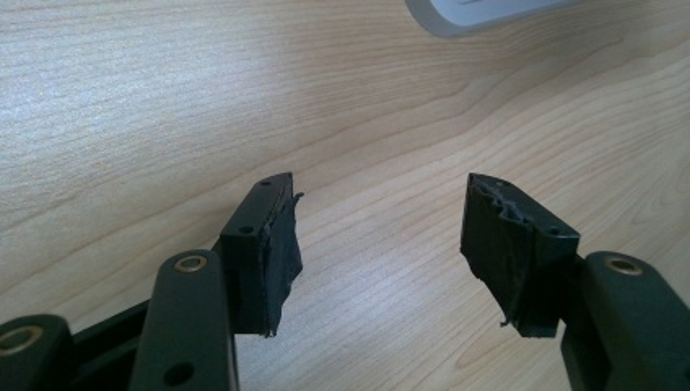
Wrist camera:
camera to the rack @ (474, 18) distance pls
15.3 centimeters

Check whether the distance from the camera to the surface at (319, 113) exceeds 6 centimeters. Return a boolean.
True

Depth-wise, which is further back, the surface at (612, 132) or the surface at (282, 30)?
The surface at (612, 132)

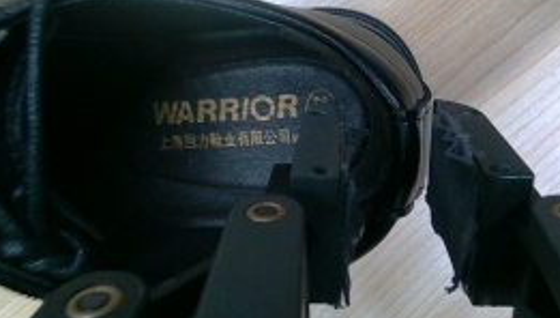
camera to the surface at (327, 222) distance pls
7.9 centimeters

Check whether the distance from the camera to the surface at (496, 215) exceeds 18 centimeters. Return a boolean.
False

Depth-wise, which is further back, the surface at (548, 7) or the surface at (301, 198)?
The surface at (548, 7)

